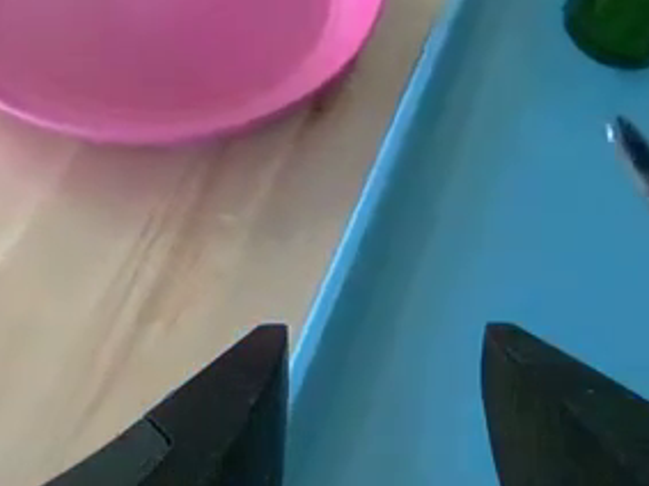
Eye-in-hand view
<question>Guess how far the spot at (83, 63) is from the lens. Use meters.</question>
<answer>Its depth is about 0.374 meters.</answer>
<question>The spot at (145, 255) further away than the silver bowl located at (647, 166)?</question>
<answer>Nope</answer>
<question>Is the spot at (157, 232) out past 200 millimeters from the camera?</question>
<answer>Yep</answer>
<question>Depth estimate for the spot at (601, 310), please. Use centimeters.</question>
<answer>Roughly 35.5 centimeters from the viewpoint.</answer>
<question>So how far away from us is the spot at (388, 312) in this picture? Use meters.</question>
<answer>Its depth is about 0.338 meters.</answer>
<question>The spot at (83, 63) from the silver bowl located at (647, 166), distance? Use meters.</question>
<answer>The distance is about 0.301 meters.</answer>
